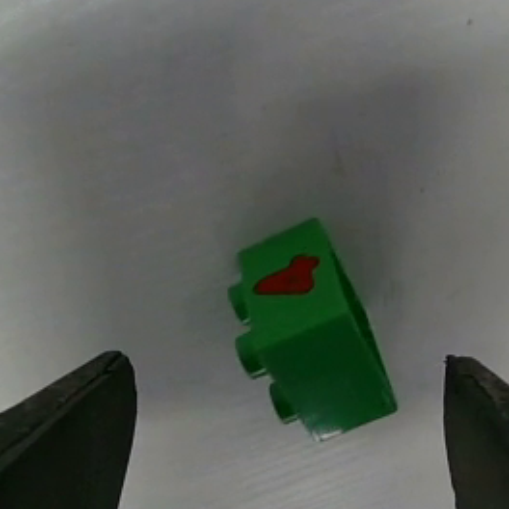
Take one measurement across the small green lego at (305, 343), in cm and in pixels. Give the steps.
True size ≈ 4.3 cm
Endpoints: (261, 242), (344, 430)
Apparent size = √((344 - 261)² + (430 - 242)²) = 206 px
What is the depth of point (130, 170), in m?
0.146
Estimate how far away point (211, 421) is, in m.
0.195
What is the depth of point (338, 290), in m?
0.143
